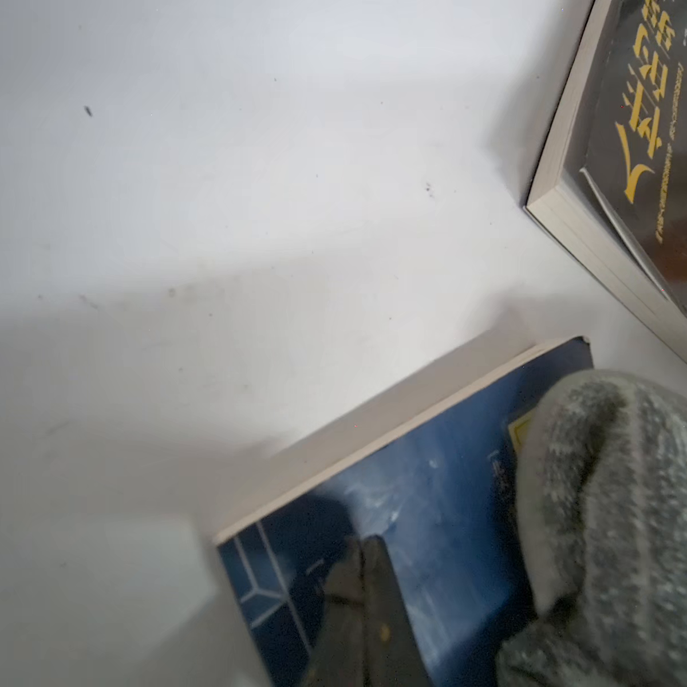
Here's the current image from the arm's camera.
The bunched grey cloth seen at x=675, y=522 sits 7.3 cm from the gripper's fingertips.
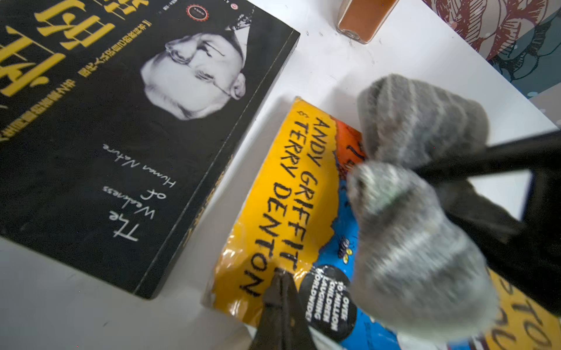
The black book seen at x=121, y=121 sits 11.4 cm from the gripper's fingertips.
